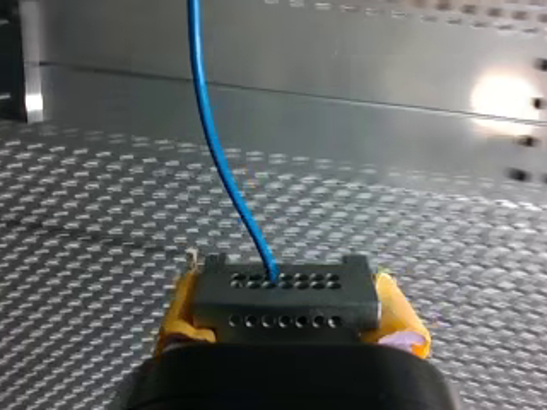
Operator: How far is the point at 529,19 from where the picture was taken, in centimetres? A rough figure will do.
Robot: approx. 41 centimetres
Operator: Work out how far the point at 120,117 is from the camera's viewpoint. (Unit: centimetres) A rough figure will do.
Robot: approx. 44 centimetres
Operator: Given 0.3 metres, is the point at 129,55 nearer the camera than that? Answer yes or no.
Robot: no
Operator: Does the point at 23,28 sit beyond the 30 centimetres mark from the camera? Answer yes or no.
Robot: yes
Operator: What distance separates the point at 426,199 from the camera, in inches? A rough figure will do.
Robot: approx. 18 inches
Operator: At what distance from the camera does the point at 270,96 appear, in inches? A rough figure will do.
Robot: approx. 17 inches
